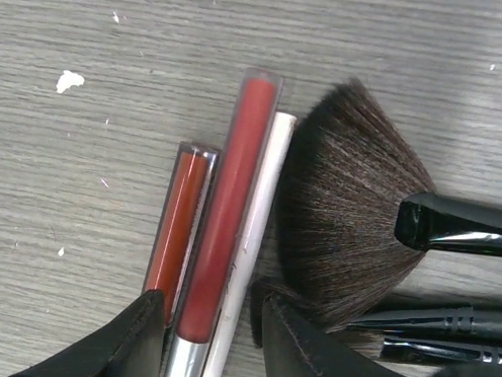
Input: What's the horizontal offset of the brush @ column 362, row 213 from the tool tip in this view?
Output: 4.9cm to the right.
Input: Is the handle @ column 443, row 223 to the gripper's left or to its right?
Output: Right.
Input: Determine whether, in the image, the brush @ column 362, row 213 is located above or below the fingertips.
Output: Above.
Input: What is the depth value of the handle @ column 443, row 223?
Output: 13.5cm.
